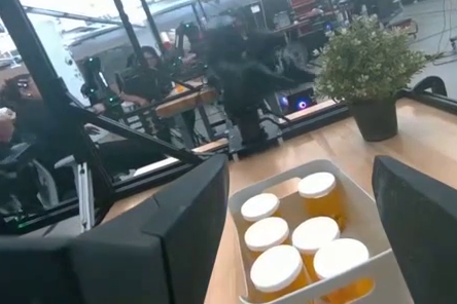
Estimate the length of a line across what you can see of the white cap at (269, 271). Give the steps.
Physical size ≈ 4.3 cm
Endpoints: (251, 281), (299, 257)
Size in pixels = √((299 - 251)² + (281 - 257)²) = 54 px
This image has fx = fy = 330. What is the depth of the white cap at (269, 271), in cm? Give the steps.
Distance = focal length · physical size / size in pixels = 330 · 4.3 / 54 = 26.3 cm
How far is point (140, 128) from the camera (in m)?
1.996
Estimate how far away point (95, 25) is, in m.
3.646
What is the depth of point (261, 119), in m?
0.775
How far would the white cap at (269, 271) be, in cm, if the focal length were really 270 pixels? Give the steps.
Distance = focal length · physical size / size in pixels = 270 · 4.3 / 54 = 21.5 cm
